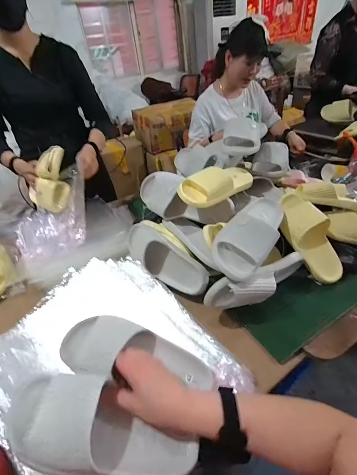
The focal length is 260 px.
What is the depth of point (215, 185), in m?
0.65
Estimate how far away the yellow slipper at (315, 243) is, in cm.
66.8
